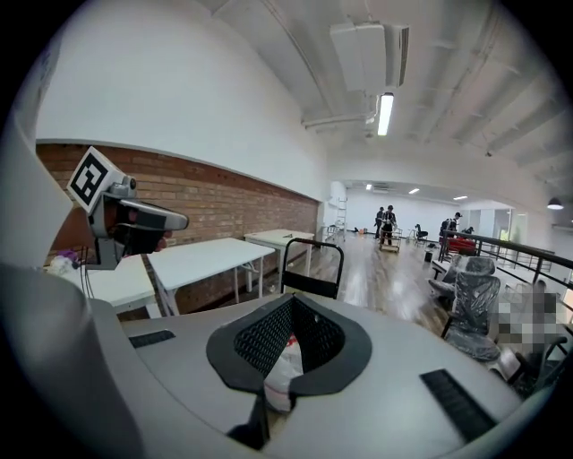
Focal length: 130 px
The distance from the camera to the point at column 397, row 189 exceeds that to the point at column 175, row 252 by 4.00 m.
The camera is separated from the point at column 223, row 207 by 1.26 m.
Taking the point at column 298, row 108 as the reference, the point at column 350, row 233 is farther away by 4.09 m.
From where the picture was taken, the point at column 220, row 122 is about 0.91 m away.
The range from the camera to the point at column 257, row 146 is 1.35 m.
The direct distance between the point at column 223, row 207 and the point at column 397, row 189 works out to 6.32 m.
